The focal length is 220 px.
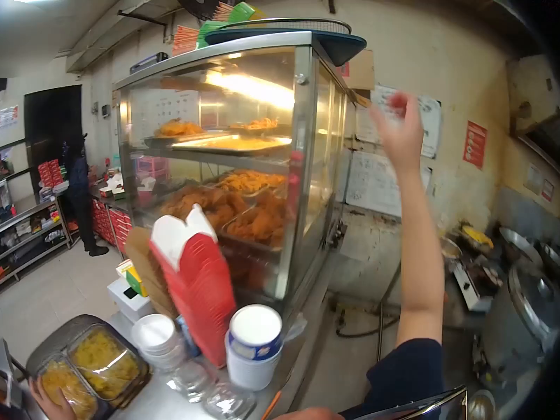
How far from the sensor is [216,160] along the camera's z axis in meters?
0.465

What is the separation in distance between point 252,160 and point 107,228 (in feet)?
7.413

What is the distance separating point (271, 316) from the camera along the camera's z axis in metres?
0.415

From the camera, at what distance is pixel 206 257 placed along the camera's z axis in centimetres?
34.3

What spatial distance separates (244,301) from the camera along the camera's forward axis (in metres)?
0.586

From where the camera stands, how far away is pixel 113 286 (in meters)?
0.573

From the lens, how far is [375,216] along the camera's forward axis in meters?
1.461

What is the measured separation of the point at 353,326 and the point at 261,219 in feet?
4.863

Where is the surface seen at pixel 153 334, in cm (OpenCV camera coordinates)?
(-34.6, 35.5, 45.8)

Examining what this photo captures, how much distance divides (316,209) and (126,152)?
62.5cm

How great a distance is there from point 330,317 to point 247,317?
4.687 feet

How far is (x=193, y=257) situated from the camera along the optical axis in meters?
0.319

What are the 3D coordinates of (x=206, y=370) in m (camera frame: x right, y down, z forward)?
(-0.197, 0.471, 0.477)

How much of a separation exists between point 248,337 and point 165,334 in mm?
279

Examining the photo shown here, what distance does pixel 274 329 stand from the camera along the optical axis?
39.4 cm

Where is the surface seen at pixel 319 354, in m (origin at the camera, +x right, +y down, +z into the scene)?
(0.319, 1.025, 1.284)

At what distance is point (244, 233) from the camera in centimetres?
52.3
